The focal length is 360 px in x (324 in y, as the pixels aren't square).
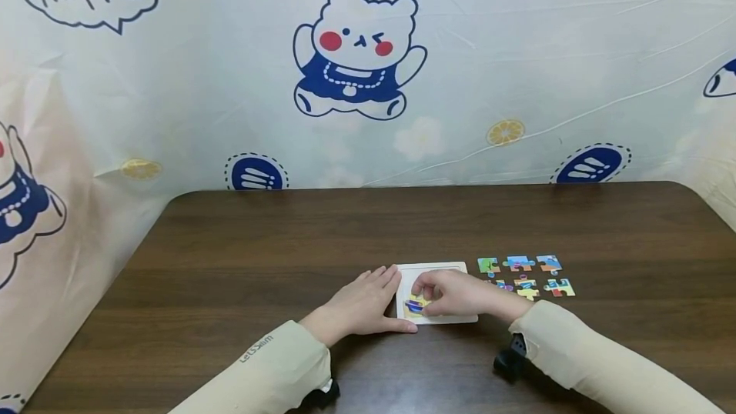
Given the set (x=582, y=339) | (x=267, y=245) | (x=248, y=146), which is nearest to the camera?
(x=582, y=339)

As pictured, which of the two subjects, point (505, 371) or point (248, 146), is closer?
point (505, 371)

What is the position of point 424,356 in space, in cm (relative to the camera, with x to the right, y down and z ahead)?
(7.2, 21.1, 45.1)

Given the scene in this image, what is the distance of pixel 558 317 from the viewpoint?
360 millimetres

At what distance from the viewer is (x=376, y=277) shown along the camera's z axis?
0.515 metres

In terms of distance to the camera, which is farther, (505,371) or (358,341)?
(358,341)

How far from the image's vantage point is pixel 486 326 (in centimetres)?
47.1

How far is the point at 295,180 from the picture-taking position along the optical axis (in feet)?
2.374

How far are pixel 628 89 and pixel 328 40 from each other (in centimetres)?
44.8

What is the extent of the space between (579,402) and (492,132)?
1.461ft

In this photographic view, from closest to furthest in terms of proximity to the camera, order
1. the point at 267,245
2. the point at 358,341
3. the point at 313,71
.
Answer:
the point at 358,341 → the point at 313,71 → the point at 267,245

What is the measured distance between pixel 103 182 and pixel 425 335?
578 mm

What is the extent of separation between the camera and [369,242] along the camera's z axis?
1.978 ft

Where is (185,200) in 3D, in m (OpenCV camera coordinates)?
(-0.361, -0.014, 0.757)

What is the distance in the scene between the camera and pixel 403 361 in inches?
17.63

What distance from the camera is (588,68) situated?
0.493 meters

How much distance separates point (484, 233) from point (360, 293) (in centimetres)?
27.2

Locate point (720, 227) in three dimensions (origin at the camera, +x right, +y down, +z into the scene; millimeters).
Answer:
(610, 39, 576)

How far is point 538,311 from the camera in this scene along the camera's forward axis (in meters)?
0.367

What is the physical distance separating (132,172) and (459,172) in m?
0.573

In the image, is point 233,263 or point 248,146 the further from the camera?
point 248,146

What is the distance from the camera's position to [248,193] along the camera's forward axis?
758mm

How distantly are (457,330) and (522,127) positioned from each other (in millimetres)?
377
